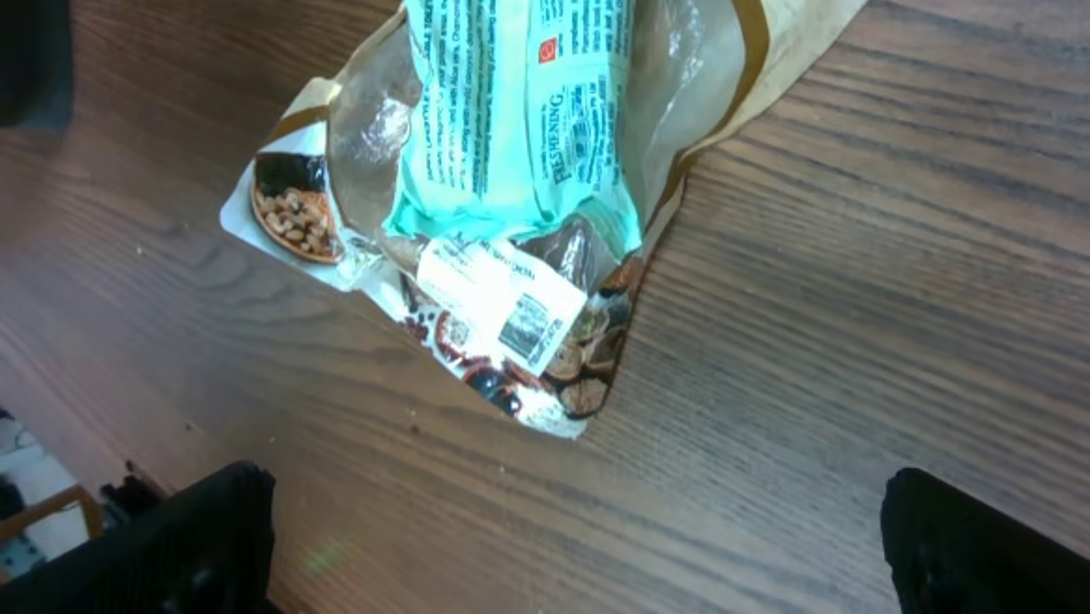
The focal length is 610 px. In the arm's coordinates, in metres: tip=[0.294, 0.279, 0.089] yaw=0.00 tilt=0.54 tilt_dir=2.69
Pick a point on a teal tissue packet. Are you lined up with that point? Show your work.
Teal tissue packet: pixel (520, 4)
Spot straight below the gripper: (752, 334)
Offset right in the picture ≈ -0.043 m
Offset up in the picture ≈ 0.086 m
Picture right, in the arm's axes = (cos(yaw), sin(yaw)) = (cos(0.00), sin(0.00)) = (1.000, 0.000)
Picture up, in the arm's axes = (-sin(yaw), cos(yaw)) = (0.000, 1.000)
Move = offset right · picture right + offset up · picture up = -0.043 · (1.000, 0.000) + 0.086 · (0.000, 1.000) = (-0.043, 0.086) m
New position = tip + move = (0.294, 0.279) + (-0.043, 0.086) = (0.251, 0.365) m
Length of the move = √((-0.043)² + 0.086²) = 0.096 m
Lined up (within 0.02 m)? 0.096 ≥ 0.02, so no
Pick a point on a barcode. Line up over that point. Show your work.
Barcode: pixel (526, 330)
Spot straight below the gripper: (752, 334)
Offset right in the picture ≈ -0.060 m
Offset up in the picture ≈ 0.001 m
Picture right, in the arm's axes = (cos(yaw), sin(yaw)) = (cos(0.00), sin(0.00)) = (1.000, 0.000)
Picture up, in the arm's axes = (-sin(yaw), cos(yaw)) = (0.000, 1.000)
Move = offset right · picture right + offset up · picture up = -0.060 · (1.000, 0.000) + 0.001 · (0.000, 1.000) = (-0.060, 0.001) m
New position = tip + move = (0.294, 0.279) + (-0.060, 0.001) = (0.234, 0.280) m
Length of the move = √((-0.060)² + 0.001²) = 0.060 m
Lined up before the move (within 0.02 m)? 0.060 ≥ 0.02, so no
